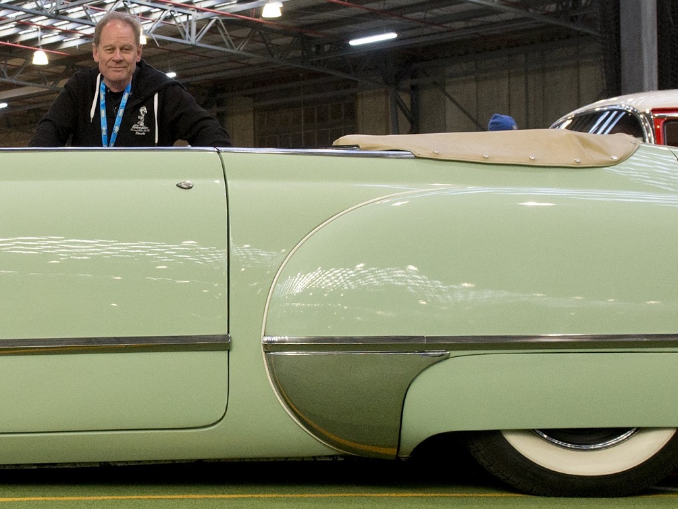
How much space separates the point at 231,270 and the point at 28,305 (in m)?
0.46

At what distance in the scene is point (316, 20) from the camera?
19679 mm

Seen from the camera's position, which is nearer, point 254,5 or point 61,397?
point 61,397

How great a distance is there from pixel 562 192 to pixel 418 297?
448mm

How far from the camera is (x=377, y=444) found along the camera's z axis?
2921mm

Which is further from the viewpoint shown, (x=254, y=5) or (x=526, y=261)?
(x=254, y=5)

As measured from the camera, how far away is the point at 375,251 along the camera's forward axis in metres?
2.84

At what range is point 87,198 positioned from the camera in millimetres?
2796

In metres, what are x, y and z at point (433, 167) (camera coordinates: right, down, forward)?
(0.22, -0.21, 3.05)

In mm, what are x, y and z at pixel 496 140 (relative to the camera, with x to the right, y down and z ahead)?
(373, -276, 3151)

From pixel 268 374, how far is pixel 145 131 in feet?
3.92

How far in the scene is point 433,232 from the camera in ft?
9.46

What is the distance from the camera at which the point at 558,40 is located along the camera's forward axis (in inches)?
819

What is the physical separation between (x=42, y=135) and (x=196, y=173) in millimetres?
937

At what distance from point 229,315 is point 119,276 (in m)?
0.26

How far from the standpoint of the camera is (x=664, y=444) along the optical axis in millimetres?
3090

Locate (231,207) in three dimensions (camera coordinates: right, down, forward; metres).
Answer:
(-0.24, -0.11, 2.84)

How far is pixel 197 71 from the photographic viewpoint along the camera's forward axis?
72.1ft

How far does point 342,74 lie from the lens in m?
22.3

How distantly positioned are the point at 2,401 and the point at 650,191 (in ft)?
5.21

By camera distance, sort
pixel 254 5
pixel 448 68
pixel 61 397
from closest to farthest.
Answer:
pixel 61 397 → pixel 254 5 → pixel 448 68

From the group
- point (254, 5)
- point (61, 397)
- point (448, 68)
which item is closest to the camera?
point (61, 397)

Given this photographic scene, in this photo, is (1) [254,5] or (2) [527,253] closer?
(2) [527,253]
